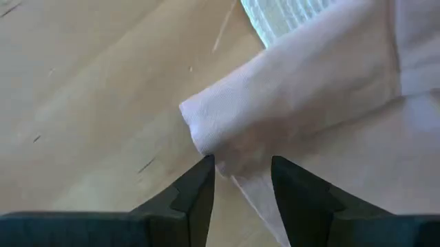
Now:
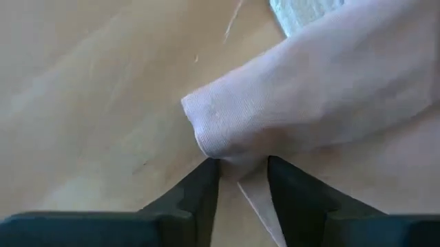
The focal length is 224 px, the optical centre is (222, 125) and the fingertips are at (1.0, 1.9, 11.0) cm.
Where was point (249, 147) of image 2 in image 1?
[240, 142]
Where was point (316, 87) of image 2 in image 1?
[291, 88]
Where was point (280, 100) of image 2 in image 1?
[261, 100]
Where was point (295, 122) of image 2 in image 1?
[276, 117]
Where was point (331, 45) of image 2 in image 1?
[302, 52]
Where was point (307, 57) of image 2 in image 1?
[281, 64]
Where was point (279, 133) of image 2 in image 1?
[264, 126]
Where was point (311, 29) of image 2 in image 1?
[284, 40]
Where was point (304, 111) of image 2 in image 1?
[281, 107]
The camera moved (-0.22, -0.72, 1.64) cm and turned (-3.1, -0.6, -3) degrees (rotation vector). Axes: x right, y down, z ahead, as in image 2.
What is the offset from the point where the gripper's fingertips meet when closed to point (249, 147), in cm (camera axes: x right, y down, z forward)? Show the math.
Match in image 1: (240, 142)
Lens distortion: small
Corrected for the turn = (240, 142) rotated by (3.1, 0.6, 3) degrees = (242, 131)
Disparity in y = 131 - 147 = -16 px
Pixels from centre = 131 - 125 = 6 px
Depth = (focal length * move down - pixels from centre * move ahead) / disparity = (224 * (-0.72) - 6 * 1.64) / (-16) = (-161.28 - 9.84) / (-16) = -171.12 / (-16) = 10.7 cm
Right of the camera = (x - centre x) * depth / focal length = (249 - 222) * 10.7 / 224 = 1.3 cm
Down from the camera = (y - centre y) * depth / focal length = (147 - 125) * 10.7 / 224 = 1.1 cm
From the fingertips = (right, down, depth) - fingertips = (1.3, 1.1, 10.7) - (1.0, 1.9, 11.0) = (0.3, -0.8, -0.3) cm
Is that point where the fingertips would close? yes
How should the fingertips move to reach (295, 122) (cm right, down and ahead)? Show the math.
Match in image 1: (276, 117)
Lens distortion: small
Corrected for the turn = (276, 117) rotated by (3.1, 0.6, 3) degrees = (279, 108)
Disparity in x = 279 - 295 = -16 px
Pixels from centre = 279 - 222 = 57 px
Depth = (focal length * move right - pixels from centre * move ahead) / disparity = (224 * (-0.22) - 57 * 1.64) / (-16) = (-49.28 - 93.48) / (-16) = -142.76 / (-16) = 8.9 cm
Right of the camera = (x - centre x) * depth / focal length = (295 - 222) * 8.9 / 224 = 2.9 cm
Down from the camera = (y - centre y) * depth / focal length = (122 - 125) * 8.9 / 224 = -0.1 cm
From the fingertips = (right, down, depth) - fingertips = (2.9, -0.1, 8.9) - (1.0, 1.9, 11.0) = (1.9, -2.0, -2.1) cm
Is that point where the fingertips would close? no
